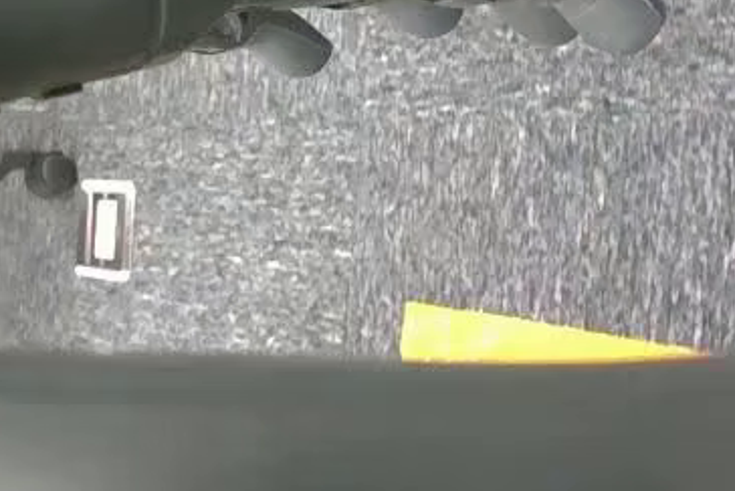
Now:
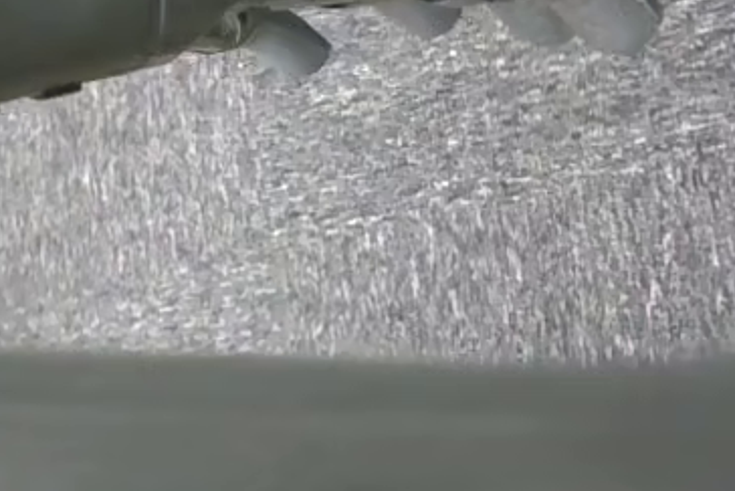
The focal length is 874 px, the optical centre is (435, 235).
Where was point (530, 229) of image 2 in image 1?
[623, 154]
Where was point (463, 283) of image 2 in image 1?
[543, 195]
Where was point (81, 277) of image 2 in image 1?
[171, 109]
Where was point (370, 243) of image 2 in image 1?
[457, 134]
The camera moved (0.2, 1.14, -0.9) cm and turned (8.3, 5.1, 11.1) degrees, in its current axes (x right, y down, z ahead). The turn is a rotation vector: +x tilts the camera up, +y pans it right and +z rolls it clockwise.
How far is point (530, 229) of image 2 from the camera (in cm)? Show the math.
In image 1: (623, 154)
Lens distortion: small
Without the rotation = (623, 154) rotated by (-8.3, -5.1, -11.1) degrees = (536, 254)
Parallax in y = 254 − 229 = 25 px
Pixels from centre = 254 − 235 = 19 px
Depth = (focal length × move down − pixels from centre × move ahead) ÷ parallax = (874 × 1.14 − 19 × (-0.9)) ÷ 25 = (996.36 − (-17.1)) ÷ 25 = 1013.46 ÷ 25 = 40.5 cm
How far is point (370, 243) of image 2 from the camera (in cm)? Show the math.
In image 1: (457, 134)
Lens distortion: small
Without the rotation = (457, 134) rotated by (-8.3, -5.1, -11.1) degrees = (372, 265)
Parallax in y = 265 − 243 = 22 px
Pixels from centre = 265 − 235 = 30 px
Depth = (focal length × move down − pixels from centre × move ahead) ÷ parallax = (874 × 1.14 − 30 × (-0.9)) ÷ 22 = (996.36 − (-27)) ÷ 22 = 1023.36 ÷ 22 = 46.5 cm
